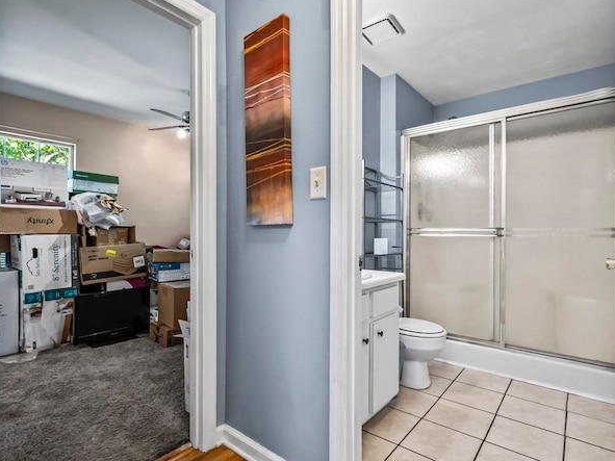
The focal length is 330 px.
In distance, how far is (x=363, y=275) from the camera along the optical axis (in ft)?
6.36

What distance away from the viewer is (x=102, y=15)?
2.27m

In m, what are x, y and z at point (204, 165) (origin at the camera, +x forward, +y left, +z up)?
(1.57, 0.48, 0.30)

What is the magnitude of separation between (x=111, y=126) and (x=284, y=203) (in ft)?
12.2

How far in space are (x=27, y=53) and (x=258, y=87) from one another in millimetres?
2511

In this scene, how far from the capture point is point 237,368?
64.0 inches

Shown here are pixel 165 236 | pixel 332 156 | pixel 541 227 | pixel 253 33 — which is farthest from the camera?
pixel 165 236

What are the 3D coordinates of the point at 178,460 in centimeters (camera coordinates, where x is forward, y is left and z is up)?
(153, 59, -105)

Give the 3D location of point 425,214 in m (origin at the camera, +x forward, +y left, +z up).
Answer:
(3.02, -1.08, 0.14)

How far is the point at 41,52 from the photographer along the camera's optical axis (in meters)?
2.71

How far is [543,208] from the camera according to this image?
2.49m

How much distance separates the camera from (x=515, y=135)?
8.57ft

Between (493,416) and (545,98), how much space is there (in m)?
2.75

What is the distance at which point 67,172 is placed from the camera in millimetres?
3451

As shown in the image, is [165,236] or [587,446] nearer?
[587,446]

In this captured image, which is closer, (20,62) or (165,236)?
(20,62)

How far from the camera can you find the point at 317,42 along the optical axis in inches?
52.3

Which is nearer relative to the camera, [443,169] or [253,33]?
[253,33]

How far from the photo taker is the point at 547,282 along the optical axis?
2.47m

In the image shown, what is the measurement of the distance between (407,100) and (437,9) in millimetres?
1050

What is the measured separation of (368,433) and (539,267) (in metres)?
1.80

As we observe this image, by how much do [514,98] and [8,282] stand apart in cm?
493

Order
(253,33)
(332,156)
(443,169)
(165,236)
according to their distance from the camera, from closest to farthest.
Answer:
(332,156)
(253,33)
(443,169)
(165,236)
